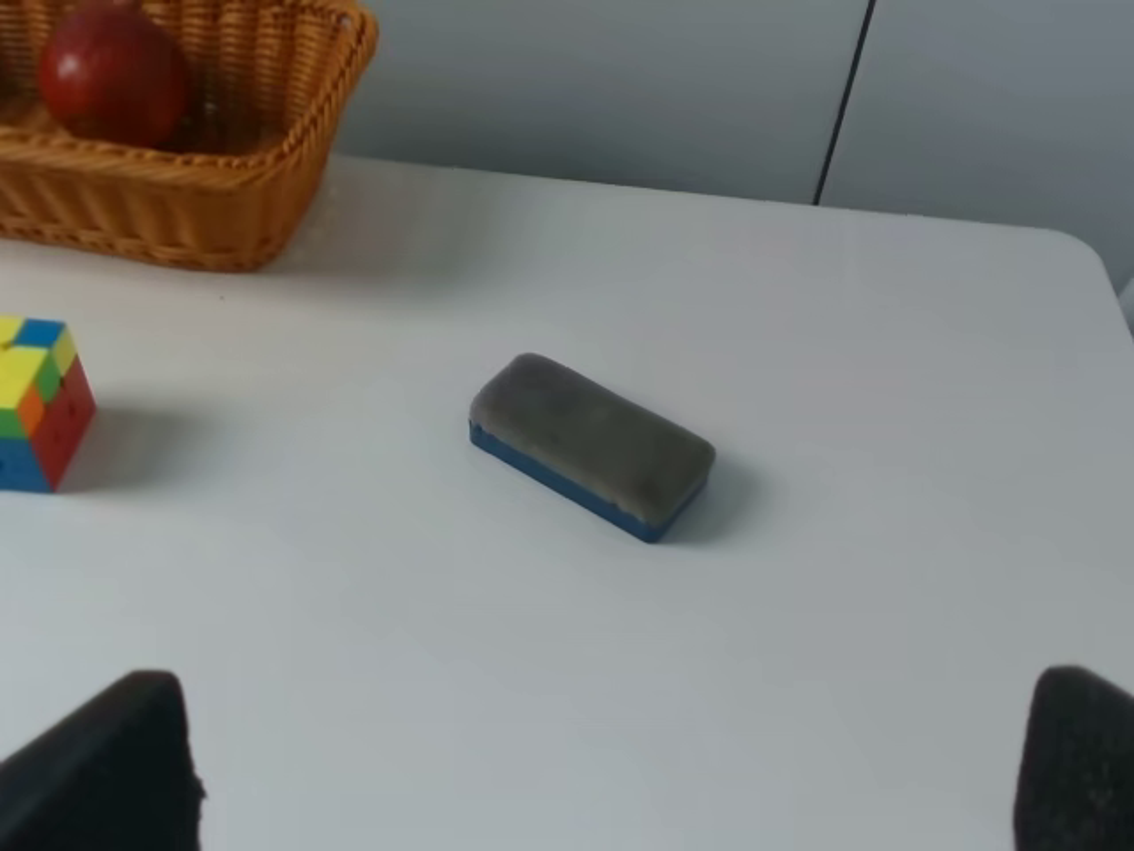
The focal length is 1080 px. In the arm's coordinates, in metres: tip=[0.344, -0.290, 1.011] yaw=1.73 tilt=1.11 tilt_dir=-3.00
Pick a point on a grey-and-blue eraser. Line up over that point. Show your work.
Grey-and-blue eraser: at (589, 445)
Spot straight below the gripper: below the image
Gap right in the image ≈ 0.028 m
Gap up in the image ≈ 0.255 m
Image right, in the arm's axes = (cos(yaw), sin(yaw)) = (cos(1.73), sin(1.73)) = (-0.159, 0.987)
Image up, in the arm's axes = (-sin(yaw), cos(yaw)) = (-0.987, -0.159)
Move = gap right * image right + gap up * image up = 0.028 * (-0.159, 0.987) + 0.255 * (-0.987, -0.159) = (-0.256, -0.013) m
Goal = tip + move = (0.344, -0.290) + (-0.256, -0.013) = (0.088, -0.303) m
Length of the move = sqrt((-0.256)^2 + (-0.013)^2) = 0.256 m
Lined up before moving (within 0.02 m)? 0.256 >= 0.02, so no
